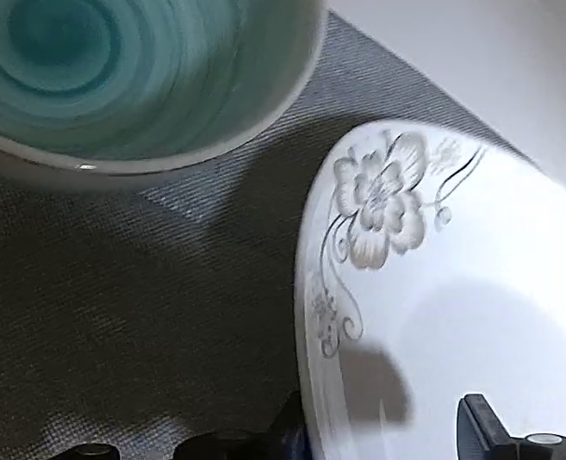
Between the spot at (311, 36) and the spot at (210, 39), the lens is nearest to the spot at (311, 36).
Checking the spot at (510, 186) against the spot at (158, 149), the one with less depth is the spot at (158, 149).
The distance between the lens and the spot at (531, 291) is 207 mm.
